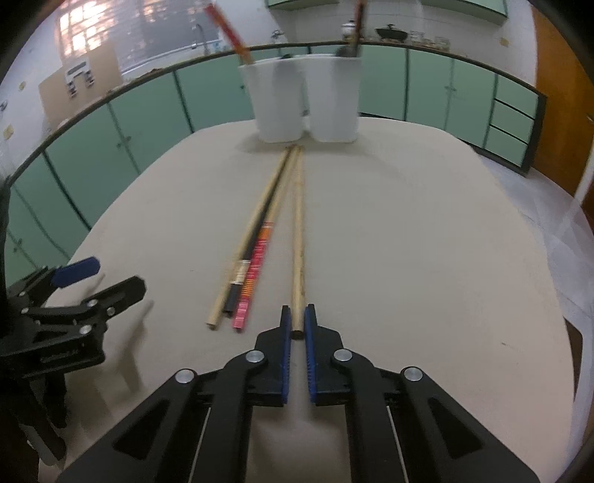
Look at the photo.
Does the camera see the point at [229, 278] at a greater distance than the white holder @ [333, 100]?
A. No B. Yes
A.
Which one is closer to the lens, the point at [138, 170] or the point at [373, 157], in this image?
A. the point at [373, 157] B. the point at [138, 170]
A.
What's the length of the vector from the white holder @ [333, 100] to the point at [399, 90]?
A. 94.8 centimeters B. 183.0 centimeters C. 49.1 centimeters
B.
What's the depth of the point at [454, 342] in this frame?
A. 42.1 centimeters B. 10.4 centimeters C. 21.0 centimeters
B.
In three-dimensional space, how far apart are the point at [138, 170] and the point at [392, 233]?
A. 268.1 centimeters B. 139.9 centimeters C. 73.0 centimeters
B.
